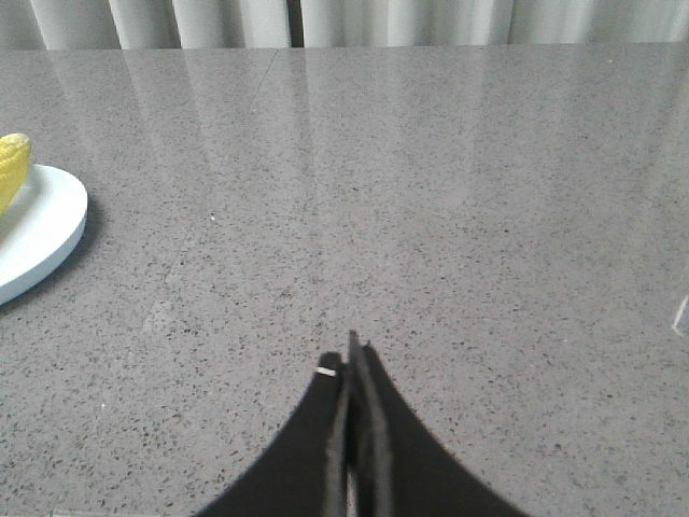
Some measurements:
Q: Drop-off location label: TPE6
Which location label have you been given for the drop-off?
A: The drop-off location label is TPE6.
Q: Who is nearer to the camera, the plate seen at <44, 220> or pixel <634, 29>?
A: the plate seen at <44, 220>
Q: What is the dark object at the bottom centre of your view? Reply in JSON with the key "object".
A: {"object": "gripper"}
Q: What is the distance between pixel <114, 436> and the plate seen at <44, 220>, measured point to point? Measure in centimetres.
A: 21.5 centimeters
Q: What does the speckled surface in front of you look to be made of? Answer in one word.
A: Stone
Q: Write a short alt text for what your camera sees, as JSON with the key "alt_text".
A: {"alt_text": "A dark gripper over a speckled grey surface, with a yellow item on a round white dish partly in view."}
